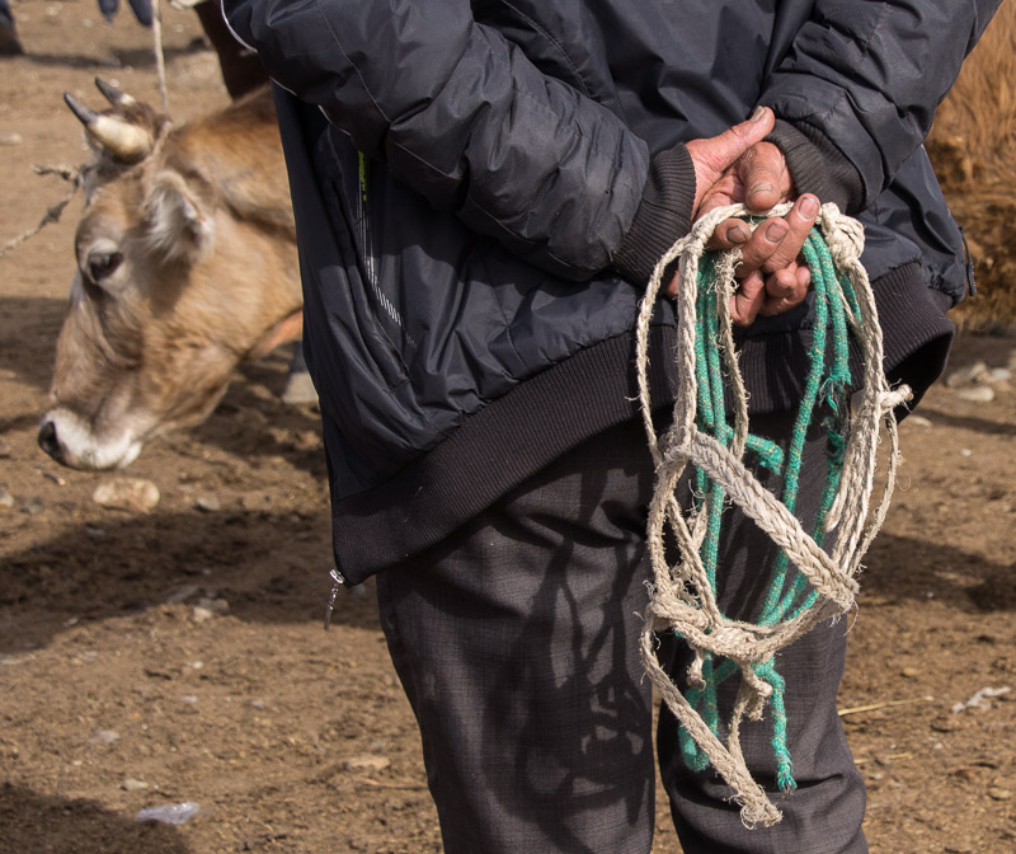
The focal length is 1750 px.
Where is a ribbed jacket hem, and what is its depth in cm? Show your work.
Position in the image: (597, 411)
Edge pixels: (333, 517), (948, 299)
Size in pixels = sqrt((948 - 333)^2 + (517 - 299)^2) = 652 px
Actual size: about 45.3 cm
Distance from the camera = focal length * actual size / size in pixels = 1750 * 45.3 / 652 = 121.6 cm
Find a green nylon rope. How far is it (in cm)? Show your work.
Position in the image: (779, 461)
Edge pixels: (706, 766), (813, 229)
Size in pixels = sqrt((813 - 706)^2 + (766 - 229)^2) = 548 px
Actual size: about 37.9 cm
Distance from the camera = focal length * actual size / size in pixels = 1750 * 37.9 / 548 = 121.0 cm
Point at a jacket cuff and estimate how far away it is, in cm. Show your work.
Position in the image: (658, 215)
Edge pixels: (630, 281), (686, 148)
Size in pixels = sqrt((686 - 630)^2 + (281 - 148)^2) = 144 px
Actual size: about 9.8 cm
Distance from the camera = focal length * actual size / size in pixels = 1750 * 9.8 / 144 = 119.1 cm
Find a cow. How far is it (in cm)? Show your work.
Position in the image: (168, 275)
Edge pixels: (107, 465), (225, 107)
Size in pixels = sqrt((225 - 107)^2 + (465 - 107)^2) = 377 px
Actual size: about 52.9 cm
Distance from the camera = focal length * actual size / size in pixels = 1750 * 52.9 / 377 = 245.6 cm
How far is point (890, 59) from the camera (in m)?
1.17
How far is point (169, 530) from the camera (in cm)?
279.1
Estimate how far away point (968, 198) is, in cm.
217.9
